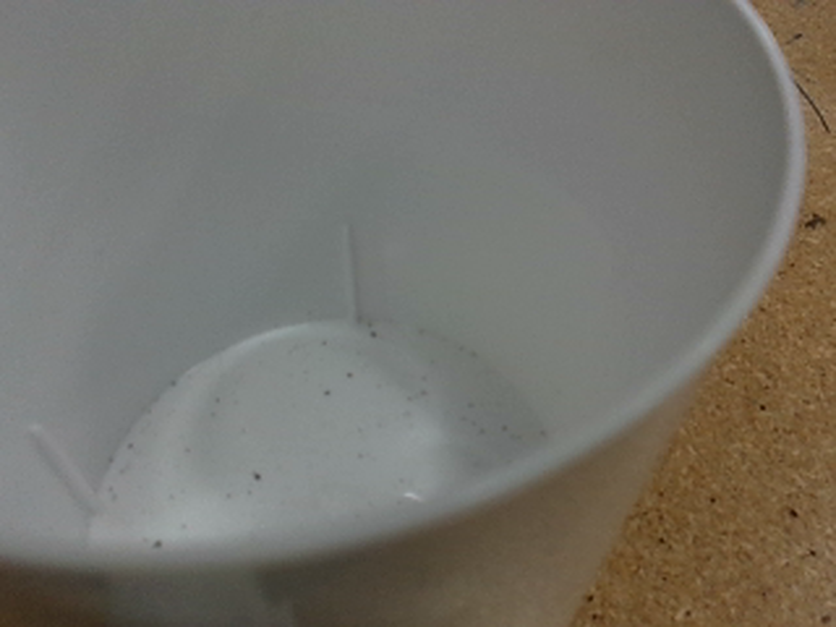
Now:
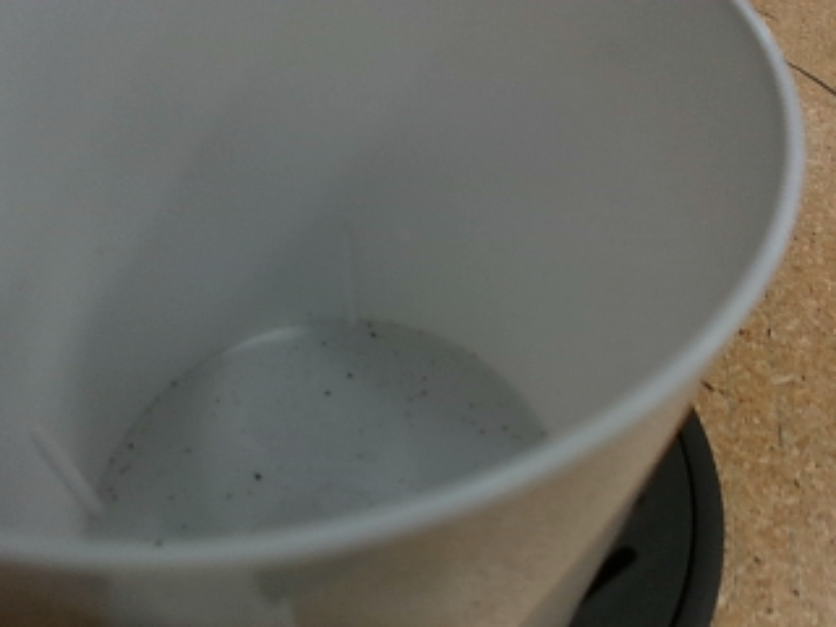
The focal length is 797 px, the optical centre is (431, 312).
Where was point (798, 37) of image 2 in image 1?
out of view
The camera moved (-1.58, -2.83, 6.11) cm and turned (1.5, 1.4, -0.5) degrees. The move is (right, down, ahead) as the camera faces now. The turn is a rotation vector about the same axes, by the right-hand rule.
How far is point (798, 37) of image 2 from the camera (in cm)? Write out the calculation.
In image 1: out of view, so can't triangulate
Depth ≈ 31.0 cm
